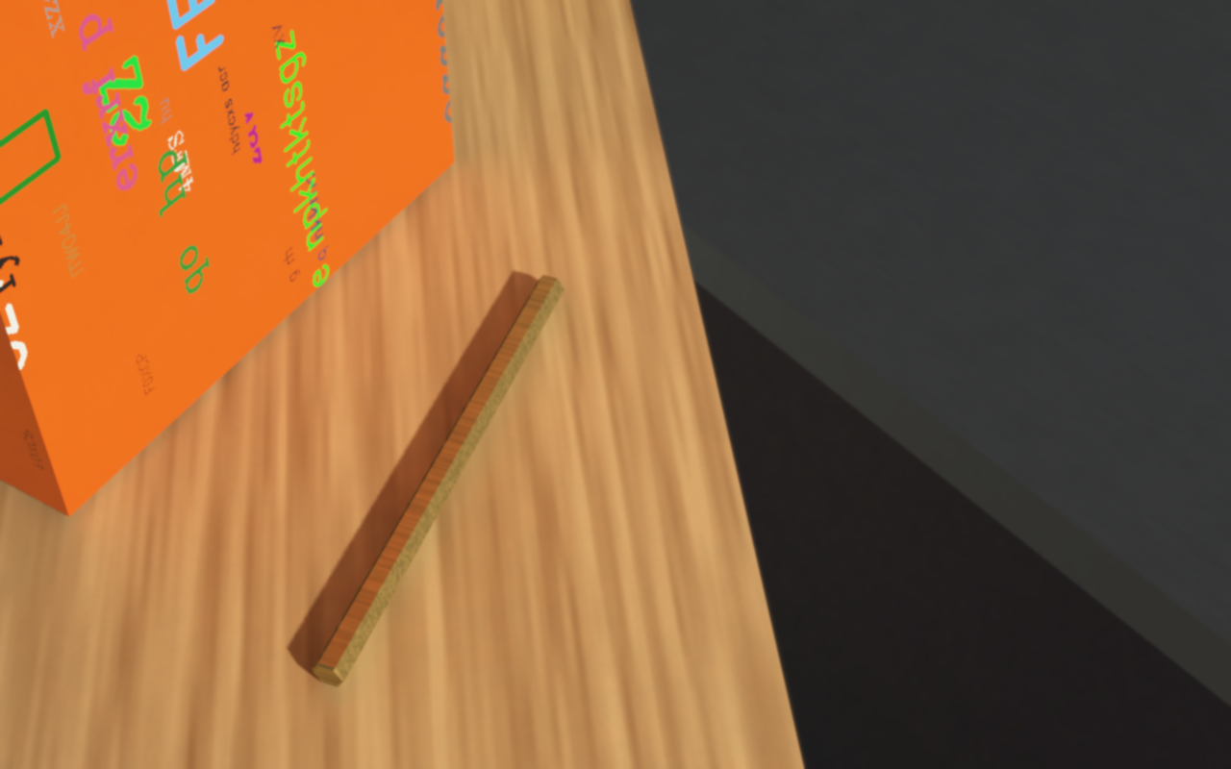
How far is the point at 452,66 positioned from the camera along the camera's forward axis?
0.331m

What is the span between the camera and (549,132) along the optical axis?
317 millimetres

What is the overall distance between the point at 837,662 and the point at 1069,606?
0.169m

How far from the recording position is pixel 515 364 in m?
0.270

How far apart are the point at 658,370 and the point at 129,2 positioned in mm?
98

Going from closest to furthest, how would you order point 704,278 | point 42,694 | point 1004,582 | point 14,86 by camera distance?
point 14,86 → point 42,694 → point 1004,582 → point 704,278

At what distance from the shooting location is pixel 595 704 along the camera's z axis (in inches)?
9.06

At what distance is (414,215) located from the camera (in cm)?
30.0

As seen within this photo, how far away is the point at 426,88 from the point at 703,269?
422 millimetres

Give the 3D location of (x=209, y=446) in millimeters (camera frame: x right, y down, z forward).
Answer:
(-61, 9, 262)

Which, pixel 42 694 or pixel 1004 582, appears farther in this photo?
pixel 1004 582

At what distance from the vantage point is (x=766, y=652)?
236 mm

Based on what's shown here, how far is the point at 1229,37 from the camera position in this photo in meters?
2.259

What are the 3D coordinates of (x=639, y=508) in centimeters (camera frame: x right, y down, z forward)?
(0.3, 1.8, 25.4)

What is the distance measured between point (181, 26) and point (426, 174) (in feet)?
0.249

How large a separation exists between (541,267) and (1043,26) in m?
2.112

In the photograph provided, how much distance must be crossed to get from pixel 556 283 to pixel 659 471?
0.134ft

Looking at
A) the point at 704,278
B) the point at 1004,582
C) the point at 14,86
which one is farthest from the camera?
the point at 704,278

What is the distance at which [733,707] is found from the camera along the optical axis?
23.0cm

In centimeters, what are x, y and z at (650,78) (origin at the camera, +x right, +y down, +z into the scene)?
(4.4, -38.5, 218.8)

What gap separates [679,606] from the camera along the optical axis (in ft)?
0.792

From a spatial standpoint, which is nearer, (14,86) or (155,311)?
(14,86)
